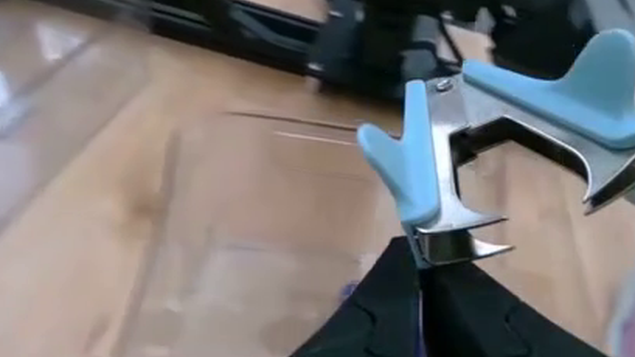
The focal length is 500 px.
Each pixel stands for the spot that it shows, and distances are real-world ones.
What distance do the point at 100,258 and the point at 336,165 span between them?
185 mm

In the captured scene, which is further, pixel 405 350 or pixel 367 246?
pixel 367 246

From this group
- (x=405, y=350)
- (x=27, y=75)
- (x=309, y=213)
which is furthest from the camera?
(x=27, y=75)

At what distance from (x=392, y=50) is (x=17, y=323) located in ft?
1.14

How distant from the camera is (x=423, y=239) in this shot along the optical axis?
3.76 inches

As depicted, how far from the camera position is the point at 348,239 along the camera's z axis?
36.7 cm

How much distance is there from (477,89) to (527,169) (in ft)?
1.23

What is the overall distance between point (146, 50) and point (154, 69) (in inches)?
0.80

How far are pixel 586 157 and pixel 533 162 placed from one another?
0.40m

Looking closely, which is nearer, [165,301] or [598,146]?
[598,146]

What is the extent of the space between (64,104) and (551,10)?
0.32m

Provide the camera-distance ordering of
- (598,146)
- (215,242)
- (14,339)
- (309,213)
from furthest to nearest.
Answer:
(309,213)
(215,242)
(14,339)
(598,146)

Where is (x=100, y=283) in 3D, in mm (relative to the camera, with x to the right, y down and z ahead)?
(-128, 63, 315)

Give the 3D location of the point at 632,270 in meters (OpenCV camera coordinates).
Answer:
(0.259, 0.076, 0.385)

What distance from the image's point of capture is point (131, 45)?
40.6 centimetres

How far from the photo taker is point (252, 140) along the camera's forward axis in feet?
1.38

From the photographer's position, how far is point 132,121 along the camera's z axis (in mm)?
412

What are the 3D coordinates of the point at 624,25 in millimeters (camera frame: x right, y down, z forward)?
(1887, -941, 2874)

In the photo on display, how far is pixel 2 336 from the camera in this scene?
0.29m

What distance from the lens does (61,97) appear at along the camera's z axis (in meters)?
0.35

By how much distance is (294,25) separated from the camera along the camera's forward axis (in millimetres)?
516

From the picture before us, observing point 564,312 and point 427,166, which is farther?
point 564,312

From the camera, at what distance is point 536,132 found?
10.5cm
